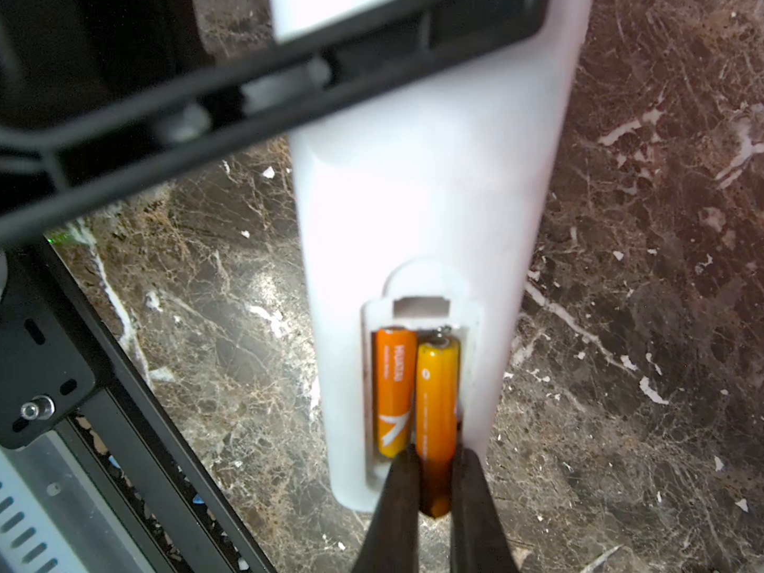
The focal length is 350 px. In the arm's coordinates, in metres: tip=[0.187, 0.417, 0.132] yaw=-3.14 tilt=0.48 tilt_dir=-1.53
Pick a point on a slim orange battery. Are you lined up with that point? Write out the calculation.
Slim orange battery: at (395, 350)
Going straight down, the gripper lands at: (427, 471)
Offset right in the picture ≈ -0.007 m
Offset up in the picture ≈ 0.033 m
Picture right, in the arm's axes = (cos(yaw), sin(yaw)) = (cos(-3.14), sin(-3.14)) = (-1.000, -0.002)
Picture up, in the arm's axes = (-sin(yaw), cos(yaw)) = (0.002, -1.000)
Move = offset right · picture right + offset up · picture up = -0.007 · (-1.000, -0.002) + 0.033 · (0.002, -1.000) = (0.007, -0.033) m
Goal = tip + move = (0.187, 0.417) + (0.007, -0.033) = (0.194, 0.384) m
Length of the move = √(0.007² + (-0.033)²) = 0.034 m
Lined up (within 0.02 m)? 0.034 ≥ 0.02, so no
